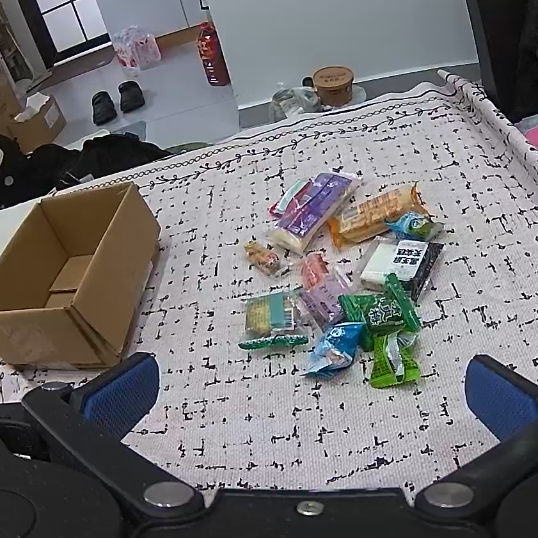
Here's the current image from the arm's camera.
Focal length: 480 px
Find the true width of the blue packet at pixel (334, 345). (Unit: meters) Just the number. 0.035
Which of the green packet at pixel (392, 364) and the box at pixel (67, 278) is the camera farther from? box
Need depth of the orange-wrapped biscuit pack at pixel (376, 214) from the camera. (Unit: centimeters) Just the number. 49.3
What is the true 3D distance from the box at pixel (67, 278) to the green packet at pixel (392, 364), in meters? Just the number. 0.430
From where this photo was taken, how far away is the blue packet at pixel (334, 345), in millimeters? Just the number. 393
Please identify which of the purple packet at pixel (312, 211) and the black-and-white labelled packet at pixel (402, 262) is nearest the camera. black-and-white labelled packet
